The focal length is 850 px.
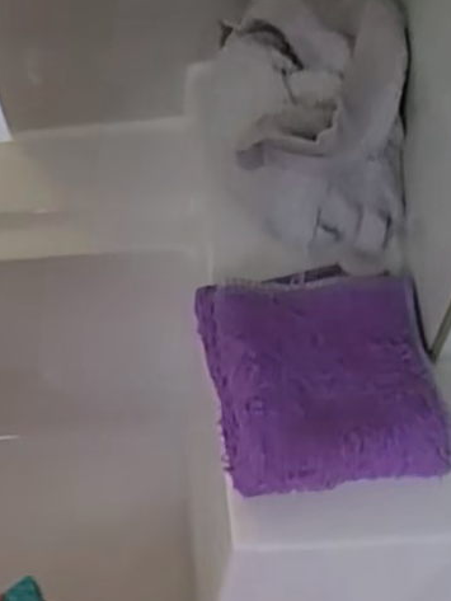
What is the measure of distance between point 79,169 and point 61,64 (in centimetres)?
16.7

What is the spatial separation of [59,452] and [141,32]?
0.327m

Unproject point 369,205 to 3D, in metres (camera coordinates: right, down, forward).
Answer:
(0.070, -0.046, 0.427)

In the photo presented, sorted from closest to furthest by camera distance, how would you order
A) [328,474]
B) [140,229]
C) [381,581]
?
[328,474] → [381,581] → [140,229]

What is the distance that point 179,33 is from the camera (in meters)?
0.630

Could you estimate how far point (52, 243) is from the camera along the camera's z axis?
0.512 meters

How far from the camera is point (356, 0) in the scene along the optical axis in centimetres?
40.8

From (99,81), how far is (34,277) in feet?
0.704

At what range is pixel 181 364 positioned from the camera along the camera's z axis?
2.020ft

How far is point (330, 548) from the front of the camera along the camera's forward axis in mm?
371

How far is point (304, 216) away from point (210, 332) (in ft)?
0.263

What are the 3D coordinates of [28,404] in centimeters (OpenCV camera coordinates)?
(-14.7, 7.8, 62.8)

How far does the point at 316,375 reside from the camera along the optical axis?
0.379 m

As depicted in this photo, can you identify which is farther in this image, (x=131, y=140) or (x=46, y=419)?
(x=46, y=419)

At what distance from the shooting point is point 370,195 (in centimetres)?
42.1

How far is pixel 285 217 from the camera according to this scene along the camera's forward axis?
440mm

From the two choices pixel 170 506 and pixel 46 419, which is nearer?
pixel 46 419

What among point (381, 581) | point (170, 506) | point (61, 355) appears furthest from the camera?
point (170, 506)

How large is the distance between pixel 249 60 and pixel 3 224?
0.616 feet

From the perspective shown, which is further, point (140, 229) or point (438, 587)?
point (140, 229)

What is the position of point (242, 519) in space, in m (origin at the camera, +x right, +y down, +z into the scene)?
(0.007, 0.095, 0.369)

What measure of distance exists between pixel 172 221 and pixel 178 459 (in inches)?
9.96

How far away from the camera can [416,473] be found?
371 millimetres
